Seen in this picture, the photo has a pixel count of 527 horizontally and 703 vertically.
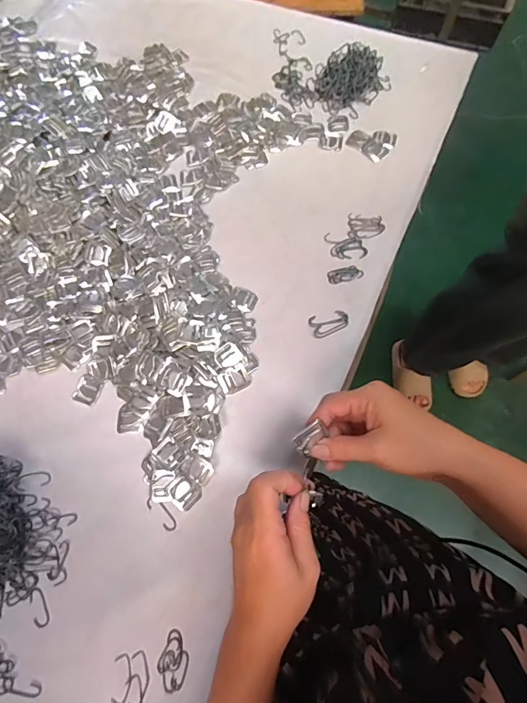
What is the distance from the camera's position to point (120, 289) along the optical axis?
0.518 m

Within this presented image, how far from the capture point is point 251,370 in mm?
492

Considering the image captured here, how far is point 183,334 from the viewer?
0.475 m

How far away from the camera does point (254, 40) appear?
29.77 inches

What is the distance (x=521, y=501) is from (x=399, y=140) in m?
0.551

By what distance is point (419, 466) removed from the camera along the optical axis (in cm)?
30.1

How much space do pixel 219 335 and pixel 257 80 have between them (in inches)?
18.91

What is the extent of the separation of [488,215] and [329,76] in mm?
1094

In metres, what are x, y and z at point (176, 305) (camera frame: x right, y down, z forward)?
(-0.108, -0.054, 0.499)

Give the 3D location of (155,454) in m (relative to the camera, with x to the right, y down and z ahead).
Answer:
(-0.119, 0.114, 0.434)

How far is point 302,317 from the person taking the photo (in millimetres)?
525

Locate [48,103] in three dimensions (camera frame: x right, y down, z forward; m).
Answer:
(-0.331, -0.377, 0.633)

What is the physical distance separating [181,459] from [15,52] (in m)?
0.784

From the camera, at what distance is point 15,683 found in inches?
13.94

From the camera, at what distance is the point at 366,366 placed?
4.239ft

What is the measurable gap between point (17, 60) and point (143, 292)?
1.776ft

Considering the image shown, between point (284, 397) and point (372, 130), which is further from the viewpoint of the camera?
point (372, 130)

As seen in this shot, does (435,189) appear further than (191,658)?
Yes

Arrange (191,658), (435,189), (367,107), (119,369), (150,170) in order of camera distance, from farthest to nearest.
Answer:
(435,189) > (367,107) > (150,170) > (119,369) > (191,658)

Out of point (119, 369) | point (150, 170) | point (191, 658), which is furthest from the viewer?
point (150, 170)

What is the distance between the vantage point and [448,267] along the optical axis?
1.592m

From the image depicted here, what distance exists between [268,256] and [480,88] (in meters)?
1.953
